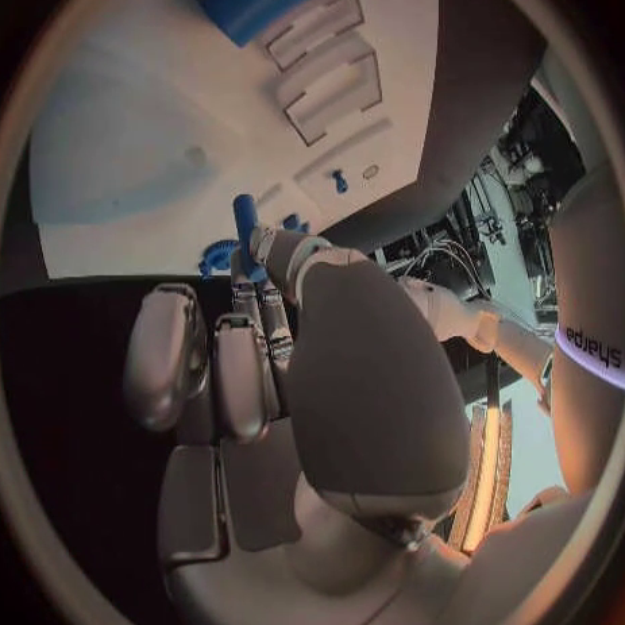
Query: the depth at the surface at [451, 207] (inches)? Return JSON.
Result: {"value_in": 18.2}
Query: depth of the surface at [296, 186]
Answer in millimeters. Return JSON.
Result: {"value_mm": 192}
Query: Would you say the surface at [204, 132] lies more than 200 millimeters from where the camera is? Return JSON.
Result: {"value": false}
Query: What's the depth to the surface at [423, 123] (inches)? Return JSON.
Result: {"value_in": 5.6}
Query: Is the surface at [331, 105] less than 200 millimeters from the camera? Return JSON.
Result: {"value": true}
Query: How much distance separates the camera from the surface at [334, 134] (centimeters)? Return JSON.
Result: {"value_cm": 13.8}
